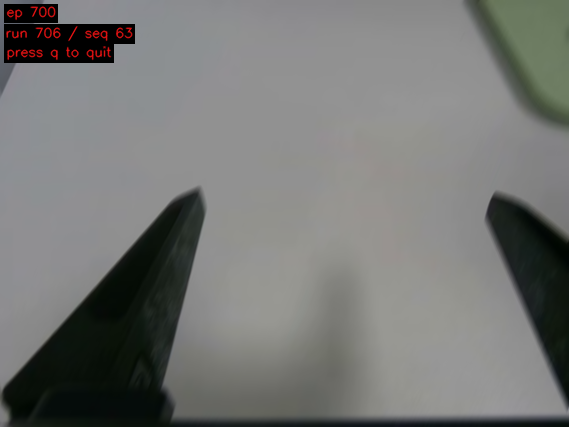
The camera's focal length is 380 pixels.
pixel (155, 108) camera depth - 12.6 in
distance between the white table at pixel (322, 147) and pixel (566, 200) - 6.3 in
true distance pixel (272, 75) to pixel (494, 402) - 10.9 in
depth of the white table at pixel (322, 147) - 10.7 in
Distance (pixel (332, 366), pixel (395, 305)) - 1.9 in
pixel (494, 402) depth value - 6.8 in
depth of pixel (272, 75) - 12.6 in
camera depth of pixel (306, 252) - 9.1 in
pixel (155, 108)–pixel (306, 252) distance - 7.2 in
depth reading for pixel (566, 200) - 8.7 in
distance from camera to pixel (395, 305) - 8.1 in
